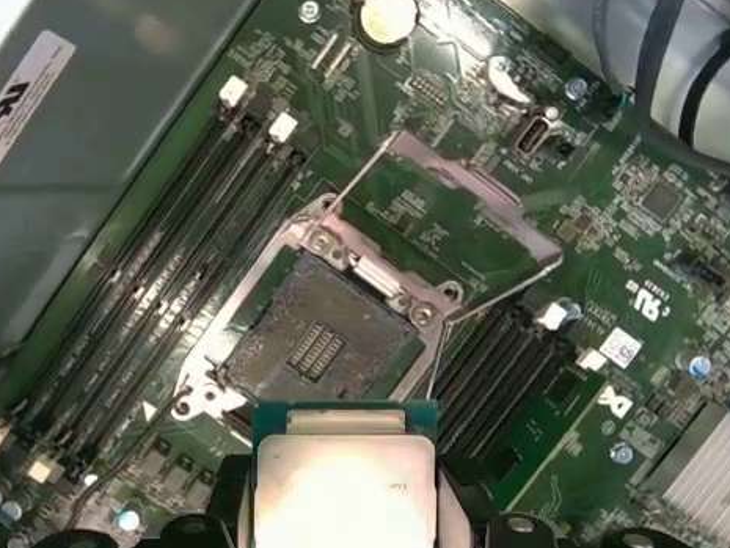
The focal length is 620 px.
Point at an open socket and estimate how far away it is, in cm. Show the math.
Location: (319, 339)
Opposite edges: (234, 409), (494, 179)
Apparent size = √((494 - 234)² + (409 - 179)²) = 347 px
Real size ≈ 13.0 cm
Depth = focal length × real size / apparent size = 620 × 13.0 / 347 = 23.2 cm
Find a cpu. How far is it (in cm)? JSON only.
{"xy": [341, 501], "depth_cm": 15.0}
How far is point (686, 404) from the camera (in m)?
0.242
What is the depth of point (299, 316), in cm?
23.2
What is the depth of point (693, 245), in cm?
23.6
